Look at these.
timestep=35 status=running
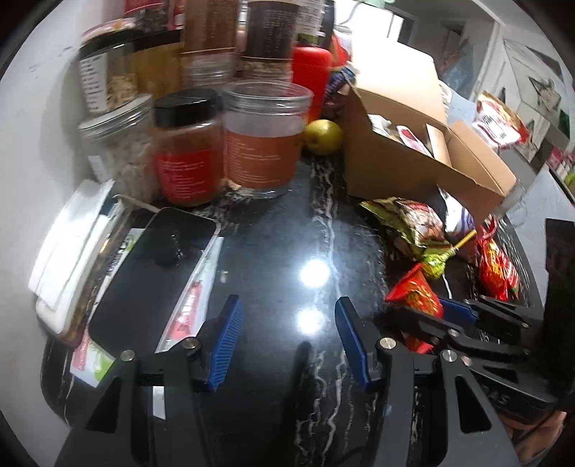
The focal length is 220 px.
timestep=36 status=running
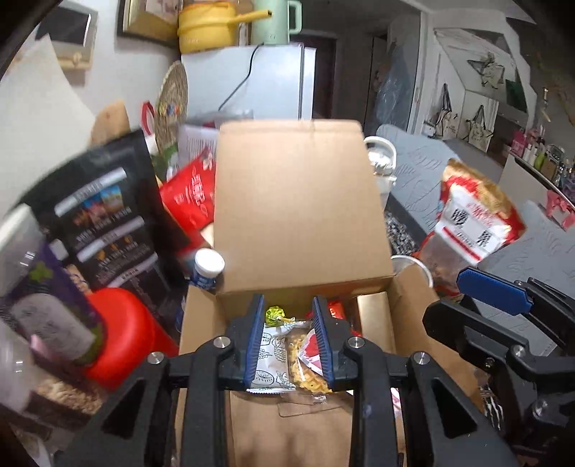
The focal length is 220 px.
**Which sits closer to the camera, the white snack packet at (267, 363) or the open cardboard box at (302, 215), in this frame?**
The white snack packet

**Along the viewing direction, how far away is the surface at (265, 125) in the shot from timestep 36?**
~30.3 cm

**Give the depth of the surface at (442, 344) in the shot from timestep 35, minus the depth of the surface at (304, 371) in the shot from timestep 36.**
-13.1 cm

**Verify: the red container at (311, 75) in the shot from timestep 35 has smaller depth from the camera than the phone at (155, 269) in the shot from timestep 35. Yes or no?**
No

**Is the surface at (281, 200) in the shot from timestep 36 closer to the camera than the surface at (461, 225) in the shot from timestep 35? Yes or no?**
No

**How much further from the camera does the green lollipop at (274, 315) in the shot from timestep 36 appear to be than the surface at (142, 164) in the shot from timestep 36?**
~8.5 cm

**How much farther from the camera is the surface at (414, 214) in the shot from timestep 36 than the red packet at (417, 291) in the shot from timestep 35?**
45.0 cm

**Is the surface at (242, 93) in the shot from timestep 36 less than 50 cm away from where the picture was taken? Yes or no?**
No

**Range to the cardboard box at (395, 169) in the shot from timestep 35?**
~20.9 cm

